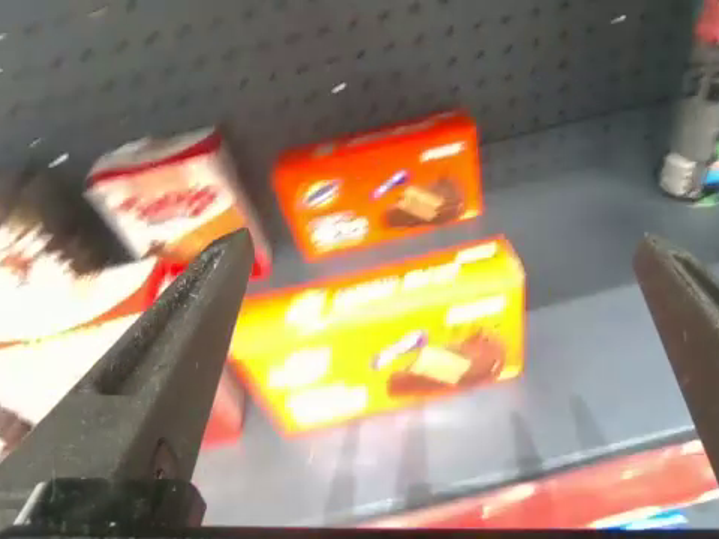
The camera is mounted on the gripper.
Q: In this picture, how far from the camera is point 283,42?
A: 15 inches
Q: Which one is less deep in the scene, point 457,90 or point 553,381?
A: Point 553,381
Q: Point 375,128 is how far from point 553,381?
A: 10 inches
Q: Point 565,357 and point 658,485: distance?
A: 4 inches
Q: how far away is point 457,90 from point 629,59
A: 6 inches
